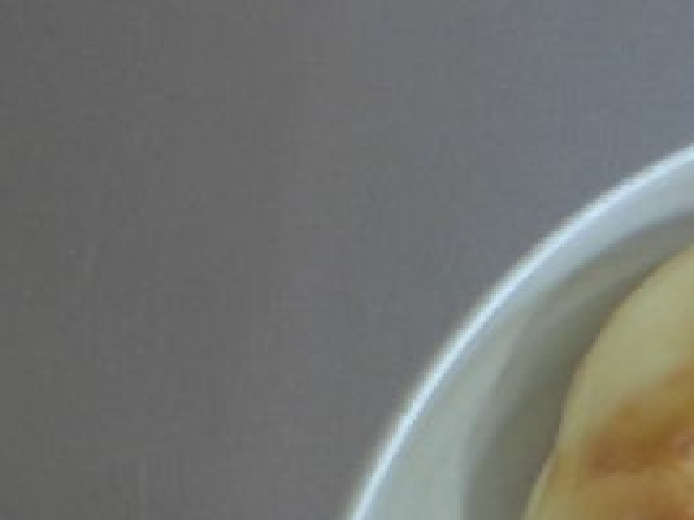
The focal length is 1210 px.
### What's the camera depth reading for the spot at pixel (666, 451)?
around 0.171 m

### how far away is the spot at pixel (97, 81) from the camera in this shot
around 0.321 m

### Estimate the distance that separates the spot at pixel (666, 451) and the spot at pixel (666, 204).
around 0.041 m

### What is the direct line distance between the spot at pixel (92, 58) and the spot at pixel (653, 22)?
around 0.181 m

